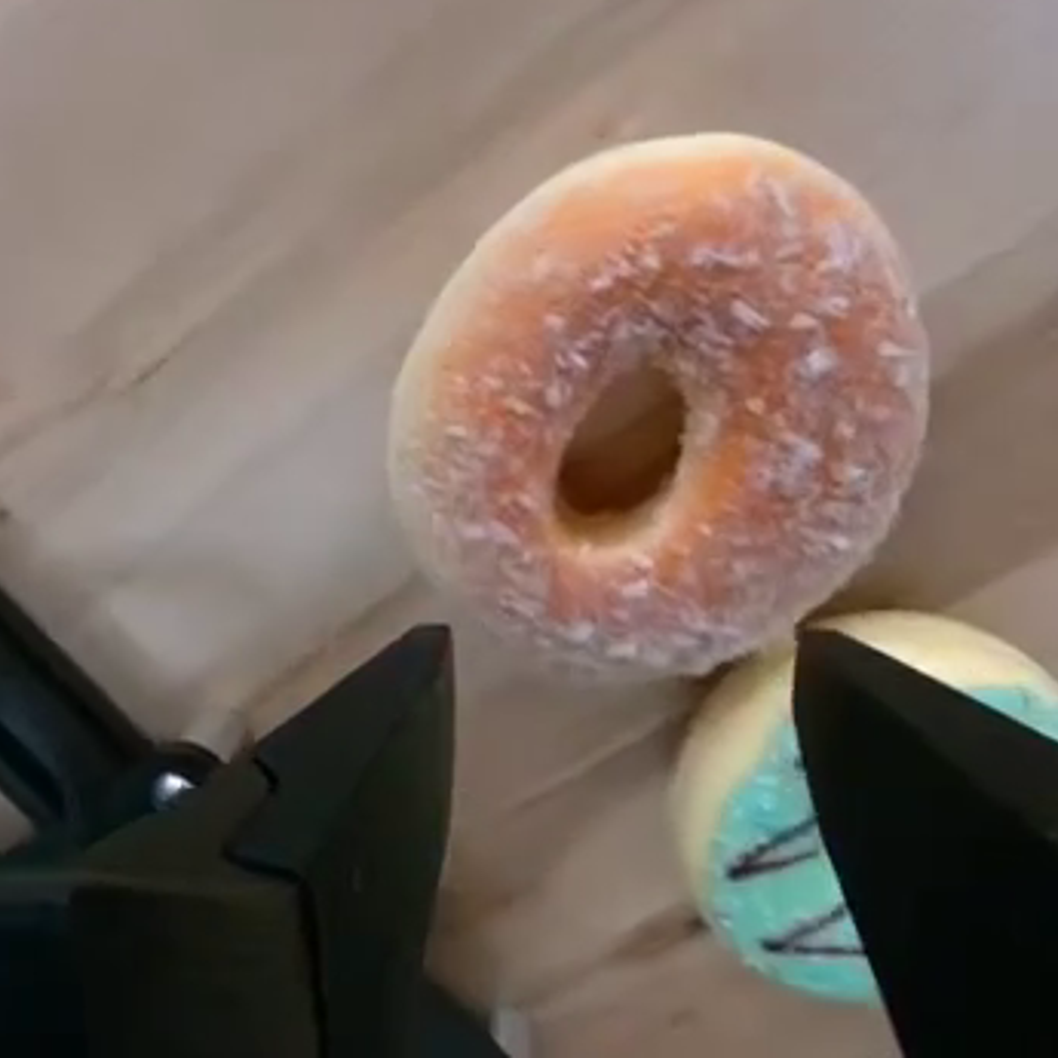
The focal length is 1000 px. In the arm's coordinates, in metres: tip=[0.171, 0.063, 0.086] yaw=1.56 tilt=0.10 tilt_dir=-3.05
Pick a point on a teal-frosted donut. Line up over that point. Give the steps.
Teal-frosted donut: pixel (777, 860)
Spot straight below the gripper: (593, 518)
Gap right in the picture ≈ 0.037 m
Gap up in the picture ≈ -0.068 m
Picture right, in the arm's axes = (cos(yaw), sin(yaw)) = (cos(1.56), sin(1.56)) = (0.011, 1.000)
Picture up, in the arm's axes = (-sin(yaw), cos(yaw)) = (-1.000, 0.011)
Move = gap right × picture right + gap up × picture up = 0.037 × (0.011, 1.000) + (-0.068) × (-1.000, 0.011) = (0.068, 0.036) m
Target = tip + move = (0.171, 0.063) + (0.068, 0.036) = (0.239, 0.099) m
Length of the move = √(0.068² + 0.036²) = 0.077 m
Lined up before the move (within 0.02 m)? 0.077 ≥ 0.02, so no
